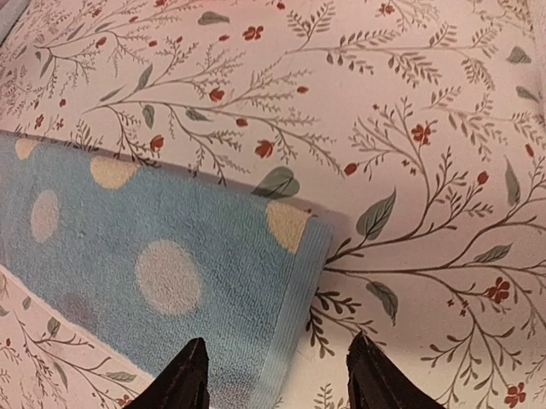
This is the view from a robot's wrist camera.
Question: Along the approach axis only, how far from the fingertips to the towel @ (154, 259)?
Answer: 7.6 centimetres

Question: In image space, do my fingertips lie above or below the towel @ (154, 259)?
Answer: Below

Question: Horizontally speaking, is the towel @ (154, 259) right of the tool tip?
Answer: No

